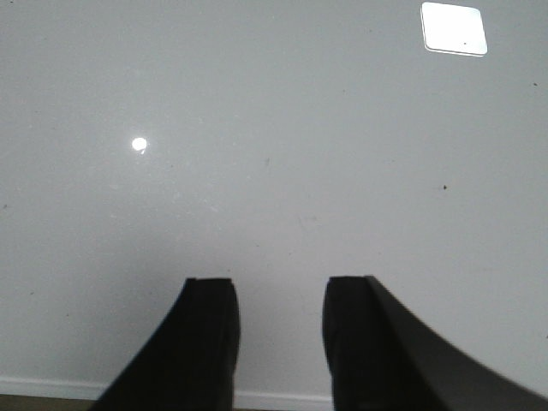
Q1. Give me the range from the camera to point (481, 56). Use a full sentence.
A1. Relative to the camera, point (481, 56) sits at a depth of 16.7 inches.

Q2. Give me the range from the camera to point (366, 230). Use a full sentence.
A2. Relative to the camera, point (366, 230) sits at a depth of 13.1 inches.

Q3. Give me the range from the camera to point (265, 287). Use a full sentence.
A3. Relative to the camera, point (265, 287) sits at a depth of 12.1 inches.

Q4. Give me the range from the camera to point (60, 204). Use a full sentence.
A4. Relative to the camera, point (60, 204) sits at a depth of 12.6 inches.

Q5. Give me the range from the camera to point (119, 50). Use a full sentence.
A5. Relative to the camera, point (119, 50) sits at a depth of 15.2 inches.

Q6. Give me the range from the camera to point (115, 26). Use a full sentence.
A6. Relative to the camera, point (115, 26) sits at a depth of 15.7 inches.

